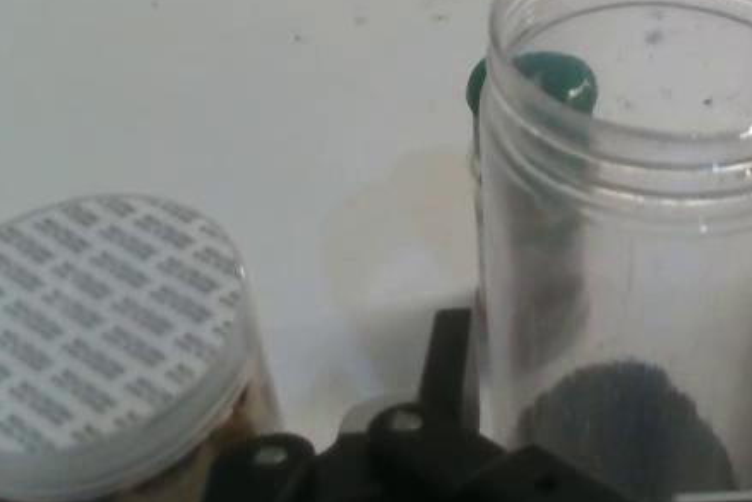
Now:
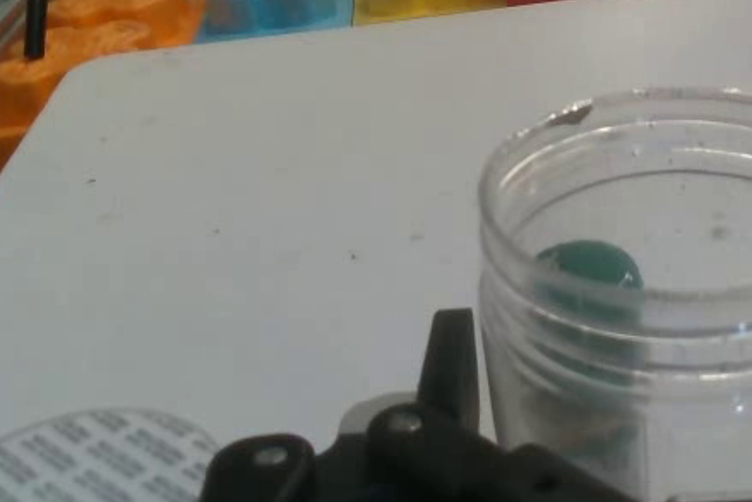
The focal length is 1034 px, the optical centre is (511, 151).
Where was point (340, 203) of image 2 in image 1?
out of view
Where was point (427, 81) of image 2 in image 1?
out of view
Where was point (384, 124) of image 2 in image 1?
out of view
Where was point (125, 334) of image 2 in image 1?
[72, 106]
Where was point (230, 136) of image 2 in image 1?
out of view
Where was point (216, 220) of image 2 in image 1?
out of view
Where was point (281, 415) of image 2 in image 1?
[236, 189]
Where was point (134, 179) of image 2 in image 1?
out of view
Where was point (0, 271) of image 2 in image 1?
out of view
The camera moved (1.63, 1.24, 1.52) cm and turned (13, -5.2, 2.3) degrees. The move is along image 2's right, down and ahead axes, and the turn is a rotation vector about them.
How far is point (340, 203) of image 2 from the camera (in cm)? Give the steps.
Same point in image 1: out of view, so can't triangulate
Depth by eye ≈ 49.5 cm
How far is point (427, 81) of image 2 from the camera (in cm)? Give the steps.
Same point in image 1: out of view, so can't triangulate
Depth by eye ≈ 60.7 cm
